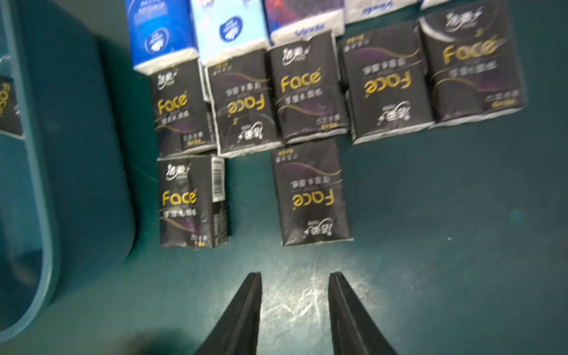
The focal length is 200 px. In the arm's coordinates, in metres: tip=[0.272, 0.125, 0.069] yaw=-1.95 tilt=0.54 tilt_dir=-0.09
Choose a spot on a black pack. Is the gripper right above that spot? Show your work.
Black pack: at (314, 221)
Going straight down, the gripper lands at: (300, 250)
Offset right in the image ≈ 0.011 m
Offset up in the image ≈ 0.024 m
Image right, in the arm's axes = (cos(yaw), sin(yaw)) = (cos(-1.95), sin(-1.95)) = (-0.370, -0.929)
Image up, in the arm's axes = (-sin(yaw), cos(yaw)) = (0.929, -0.370)
Move = offset right * image right + offset up * image up = 0.011 * (-0.370, -0.929) + 0.024 * (0.929, -0.370) = (0.018, -0.019) m
Goal = tip + move = (0.272, 0.125) + (0.018, -0.019) = (0.290, 0.106) m
Distance to move = sqrt(0.018^2 + (-0.019)^2) = 0.026 m
Lined up (within 0.02 m)? 0.026 >= 0.02, so no
